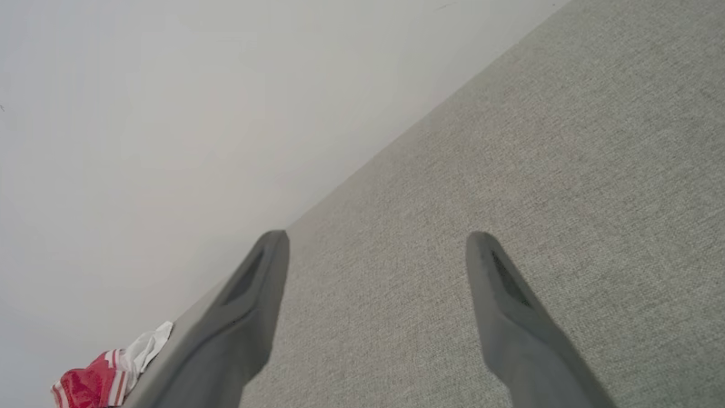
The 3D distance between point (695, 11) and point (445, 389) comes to 235 millimeters.
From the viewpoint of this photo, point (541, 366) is 78 millimeters away.
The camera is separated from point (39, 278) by 812 millimeters.
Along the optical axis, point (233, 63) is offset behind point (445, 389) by 347 millimeters.
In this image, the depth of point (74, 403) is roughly 543 millimeters.
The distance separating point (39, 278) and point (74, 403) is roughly 372 millimeters.
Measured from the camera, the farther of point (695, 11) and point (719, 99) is point (695, 11).
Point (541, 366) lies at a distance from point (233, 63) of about 554 millimeters.
